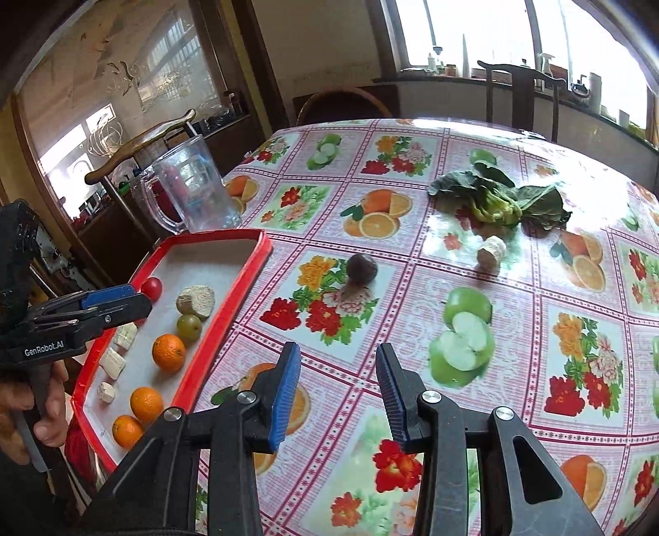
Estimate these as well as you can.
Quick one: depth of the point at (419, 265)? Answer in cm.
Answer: Approx. 22.4 centimeters
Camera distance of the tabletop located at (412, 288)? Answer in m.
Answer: Approx. 0.211 meters
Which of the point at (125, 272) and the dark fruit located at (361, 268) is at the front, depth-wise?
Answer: The dark fruit located at (361, 268)
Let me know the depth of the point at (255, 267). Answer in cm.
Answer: Approx. 24.7 centimeters
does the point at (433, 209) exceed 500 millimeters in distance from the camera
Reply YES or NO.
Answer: NO
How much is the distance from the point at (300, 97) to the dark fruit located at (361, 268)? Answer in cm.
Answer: Approx. 183.4 centimeters
